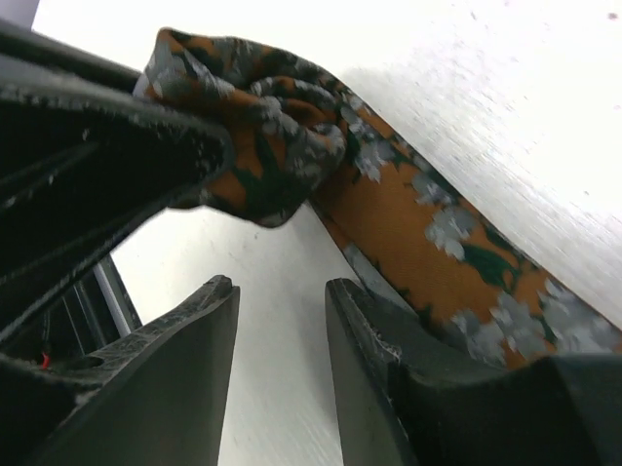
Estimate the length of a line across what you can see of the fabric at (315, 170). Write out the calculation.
Actual span ≈ 12.2 cm
Edges: (140, 80), (607, 320)
Span in the image = √((607 - 140)² + (320 - 80)²) = 525 px
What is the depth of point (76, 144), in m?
0.08
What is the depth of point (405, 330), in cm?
9.4
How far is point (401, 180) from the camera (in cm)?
13.0
